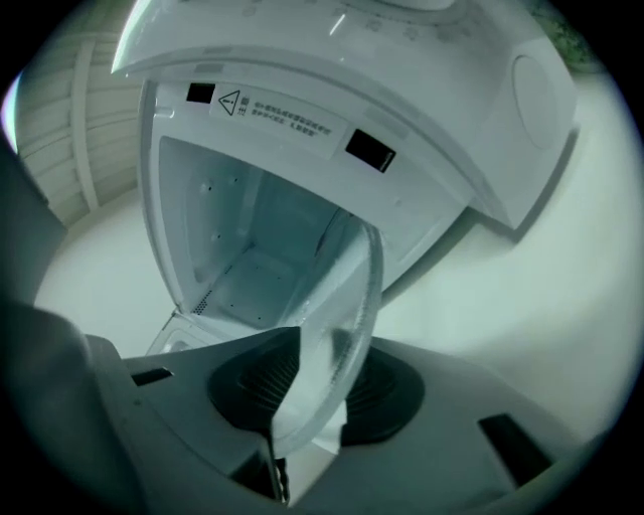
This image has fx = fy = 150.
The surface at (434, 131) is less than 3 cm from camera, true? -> No
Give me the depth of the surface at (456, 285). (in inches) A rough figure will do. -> Approximately 3 in
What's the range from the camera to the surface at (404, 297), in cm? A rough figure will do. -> Approximately 12 cm
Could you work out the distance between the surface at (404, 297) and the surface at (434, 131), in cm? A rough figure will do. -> Approximately 12 cm
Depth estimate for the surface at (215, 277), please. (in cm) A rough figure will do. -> Approximately 29 cm
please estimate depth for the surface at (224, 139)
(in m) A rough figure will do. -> Approximately 0.07 m
